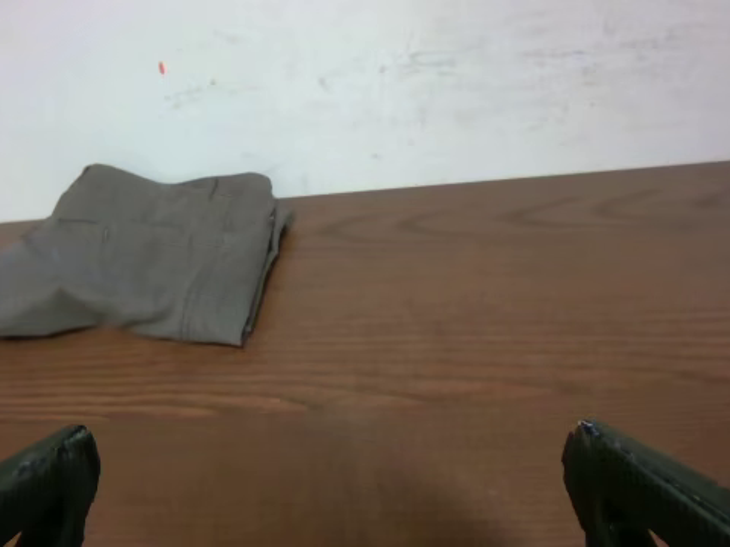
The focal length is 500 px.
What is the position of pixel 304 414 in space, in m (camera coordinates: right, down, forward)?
(-0.039, 0.090, 0.313)

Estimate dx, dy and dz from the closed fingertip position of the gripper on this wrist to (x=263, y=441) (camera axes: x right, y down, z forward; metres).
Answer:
(-0.054, 0.068, 0.202)

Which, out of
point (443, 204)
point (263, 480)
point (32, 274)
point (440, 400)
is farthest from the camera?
point (443, 204)

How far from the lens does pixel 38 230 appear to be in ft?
1.463

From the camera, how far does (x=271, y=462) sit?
283 mm

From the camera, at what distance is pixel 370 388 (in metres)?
0.329

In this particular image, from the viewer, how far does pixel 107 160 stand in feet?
1.784

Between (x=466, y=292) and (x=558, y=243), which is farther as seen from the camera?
(x=558, y=243)

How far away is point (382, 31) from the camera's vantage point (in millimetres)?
499

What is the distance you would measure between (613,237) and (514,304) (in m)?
0.151

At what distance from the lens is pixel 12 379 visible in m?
0.352

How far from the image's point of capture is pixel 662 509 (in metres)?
0.070

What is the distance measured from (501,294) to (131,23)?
440 mm

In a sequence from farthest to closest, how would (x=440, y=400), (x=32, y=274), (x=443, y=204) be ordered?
(x=443, y=204), (x=32, y=274), (x=440, y=400)

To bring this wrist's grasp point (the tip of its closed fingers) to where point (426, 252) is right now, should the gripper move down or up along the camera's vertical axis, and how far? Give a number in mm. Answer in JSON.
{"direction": "up", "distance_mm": 53}

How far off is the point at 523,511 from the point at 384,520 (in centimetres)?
7.1

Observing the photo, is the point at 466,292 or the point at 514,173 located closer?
the point at 466,292

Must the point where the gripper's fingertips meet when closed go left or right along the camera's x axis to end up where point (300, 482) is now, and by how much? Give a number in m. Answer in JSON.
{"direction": "left", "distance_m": 0.029}

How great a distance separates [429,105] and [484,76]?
2.47 inches

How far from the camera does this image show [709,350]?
0.345 m

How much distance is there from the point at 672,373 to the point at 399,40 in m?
0.385

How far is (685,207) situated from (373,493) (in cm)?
44.6

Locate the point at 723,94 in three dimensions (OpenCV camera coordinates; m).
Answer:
(0.386, -0.193, 0.556)

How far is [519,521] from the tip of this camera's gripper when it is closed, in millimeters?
198

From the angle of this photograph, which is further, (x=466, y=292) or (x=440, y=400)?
(x=466, y=292)

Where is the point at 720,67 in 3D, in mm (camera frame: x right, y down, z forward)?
(373, -217, 542)

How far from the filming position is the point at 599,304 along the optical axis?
0.391 metres
